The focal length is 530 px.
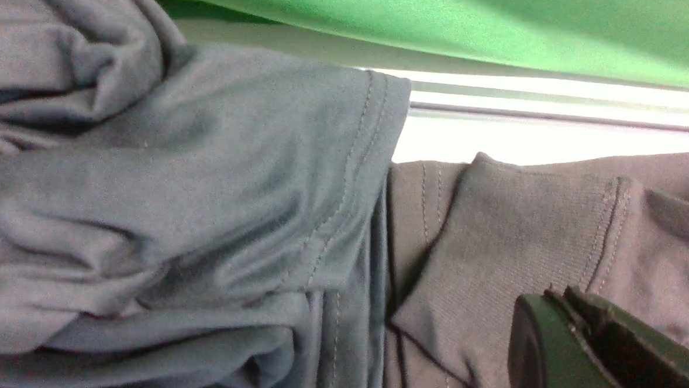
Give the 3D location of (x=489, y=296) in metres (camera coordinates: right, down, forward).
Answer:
(0.054, 0.038, 0.196)

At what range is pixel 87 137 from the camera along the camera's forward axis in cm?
13.7

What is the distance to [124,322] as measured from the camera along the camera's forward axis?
0.434 ft

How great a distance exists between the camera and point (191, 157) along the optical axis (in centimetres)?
13.0

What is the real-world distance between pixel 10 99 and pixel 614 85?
23.3cm

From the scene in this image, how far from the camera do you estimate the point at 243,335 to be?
13.5 centimetres

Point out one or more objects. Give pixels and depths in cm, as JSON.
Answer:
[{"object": "ribbed cuff", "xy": [507, 232], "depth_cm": 20.0}]

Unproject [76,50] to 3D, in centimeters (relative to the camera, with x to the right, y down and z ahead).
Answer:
(-6.9, -3.7, 14.0)

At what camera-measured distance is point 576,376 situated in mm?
85

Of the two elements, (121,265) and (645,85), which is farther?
(645,85)

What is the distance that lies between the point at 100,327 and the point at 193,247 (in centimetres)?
2.9

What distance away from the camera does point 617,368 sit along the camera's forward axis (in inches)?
3.51

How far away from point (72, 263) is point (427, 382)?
125 millimetres

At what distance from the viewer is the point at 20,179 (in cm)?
13.0

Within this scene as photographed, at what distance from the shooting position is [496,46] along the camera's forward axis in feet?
0.692

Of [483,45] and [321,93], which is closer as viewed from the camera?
[321,93]

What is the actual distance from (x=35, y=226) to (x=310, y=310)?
72 mm

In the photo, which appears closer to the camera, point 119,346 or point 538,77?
point 119,346
